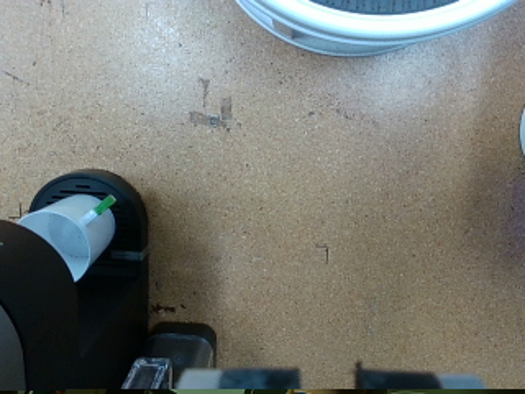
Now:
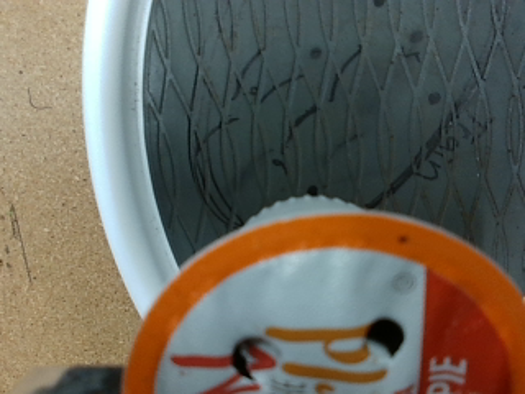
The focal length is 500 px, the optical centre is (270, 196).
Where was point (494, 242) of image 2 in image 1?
out of view
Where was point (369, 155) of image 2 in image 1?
out of view
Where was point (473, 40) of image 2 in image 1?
out of view
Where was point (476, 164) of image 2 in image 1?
out of view
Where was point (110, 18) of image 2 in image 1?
out of view
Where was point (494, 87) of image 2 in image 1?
out of view
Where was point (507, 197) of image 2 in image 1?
out of view
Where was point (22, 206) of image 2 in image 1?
out of view
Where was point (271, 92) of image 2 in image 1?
out of view
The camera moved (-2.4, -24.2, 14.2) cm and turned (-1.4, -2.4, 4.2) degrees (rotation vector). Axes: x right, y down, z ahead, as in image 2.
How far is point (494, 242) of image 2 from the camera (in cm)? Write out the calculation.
In image 1: out of view, so can't triangulate
Depth by eye: about 16.6 cm
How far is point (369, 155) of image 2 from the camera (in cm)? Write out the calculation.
In image 1: out of view, so can't triangulate
Depth by eye: about 16.0 cm
